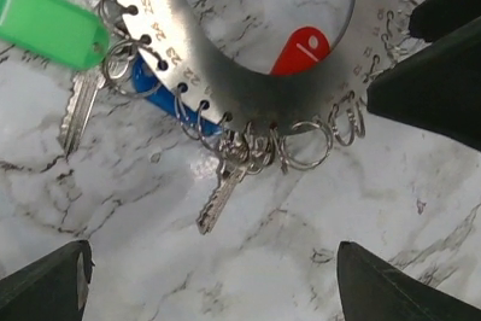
**If I put my fingers on the left side of the green-tagged key at pixel (13, 10), from the camera's view, are they between the green-tagged key at pixel (13, 10) and the blue key at pixel (145, 80)?
(A) yes
(B) no**
B

**From the camera's view, does putting your hand on the right side of the blue key at pixel (145, 80) and pushing move the blue key at pixel (145, 80) toward the green-tagged key at pixel (13, 10)?
(A) no
(B) yes**
B

**Treating the picture as a map oriented with south at the top, which is further south: the green-tagged key at pixel (13, 10) or the blue key at pixel (145, 80)?
(A) the blue key
(B) the green-tagged key**
B

